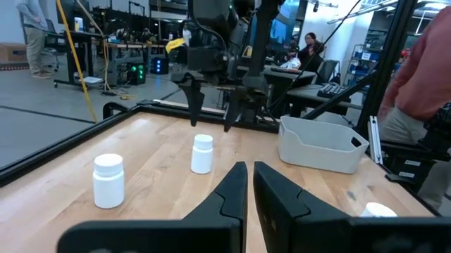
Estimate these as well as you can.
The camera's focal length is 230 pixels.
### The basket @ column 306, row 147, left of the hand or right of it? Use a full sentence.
From the hand's current position, the basket @ column 306, row 147 is to the right.

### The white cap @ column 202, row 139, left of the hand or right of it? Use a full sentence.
From the hand's current position, the white cap @ column 202, row 139 is to the left.

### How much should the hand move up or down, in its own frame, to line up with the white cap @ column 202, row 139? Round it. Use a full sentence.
For the arm to point straight at the white cap @ column 202, row 139, its up/down shift in the gripper's frame is 0.11 metres down.

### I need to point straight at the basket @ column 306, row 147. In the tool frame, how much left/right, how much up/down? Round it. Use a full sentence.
The alignment correction needed for the basket @ column 306, row 147 in the end effector's frame is 0.17 metres right and 0.16 metres down.

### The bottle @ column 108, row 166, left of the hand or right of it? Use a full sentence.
From the hand's current position, the bottle @ column 108, row 166 is to the left.

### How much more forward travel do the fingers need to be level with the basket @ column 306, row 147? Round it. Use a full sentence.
In the gripper's forward direction, the gap from the tips to the basket @ column 306, row 147 measures 0.38 metres.

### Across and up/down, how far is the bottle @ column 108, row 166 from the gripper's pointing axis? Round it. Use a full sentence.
To center the bottle @ column 108, row 166 on the tool axis, the gripper moves 0.17 metres left and 0.10 metres down.

